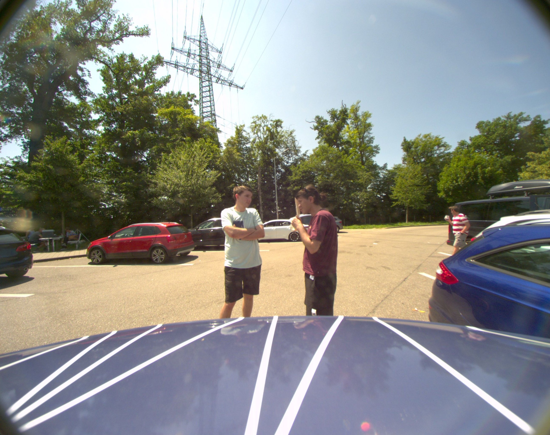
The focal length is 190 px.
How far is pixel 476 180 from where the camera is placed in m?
23.5

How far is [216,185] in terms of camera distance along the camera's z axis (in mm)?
23591

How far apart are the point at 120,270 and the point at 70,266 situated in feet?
8.84

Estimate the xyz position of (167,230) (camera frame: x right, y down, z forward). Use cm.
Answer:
(-401, 42, 716)

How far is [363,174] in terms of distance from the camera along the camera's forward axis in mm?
24401

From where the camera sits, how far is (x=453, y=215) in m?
5.68

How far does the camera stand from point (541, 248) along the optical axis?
4.40ft

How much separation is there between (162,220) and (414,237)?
22599 millimetres

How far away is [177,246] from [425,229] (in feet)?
74.6

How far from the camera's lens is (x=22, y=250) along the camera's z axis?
18.0ft

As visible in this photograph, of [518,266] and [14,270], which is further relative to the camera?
[14,270]

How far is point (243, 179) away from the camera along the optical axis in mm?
27360

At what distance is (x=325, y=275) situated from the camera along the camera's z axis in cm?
174

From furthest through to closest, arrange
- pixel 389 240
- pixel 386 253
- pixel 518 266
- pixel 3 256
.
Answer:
pixel 389 240
pixel 386 253
pixel 3 256
pixel 518 266

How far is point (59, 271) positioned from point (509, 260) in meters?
11.0

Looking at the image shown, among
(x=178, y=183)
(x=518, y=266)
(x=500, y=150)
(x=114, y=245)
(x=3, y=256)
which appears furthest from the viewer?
(x=500, y=150)

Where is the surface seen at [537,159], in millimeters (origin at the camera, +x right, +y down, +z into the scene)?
(19275, -4449, 14243)

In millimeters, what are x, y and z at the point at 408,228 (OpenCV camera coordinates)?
(14147, 973, 20561)

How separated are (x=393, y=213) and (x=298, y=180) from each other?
20407 millimetres

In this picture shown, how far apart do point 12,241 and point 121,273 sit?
2721 mm

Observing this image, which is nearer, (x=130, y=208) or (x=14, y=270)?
(x=14, y=270)

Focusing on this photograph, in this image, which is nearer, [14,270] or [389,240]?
[14,270]

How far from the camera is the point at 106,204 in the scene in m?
18.2
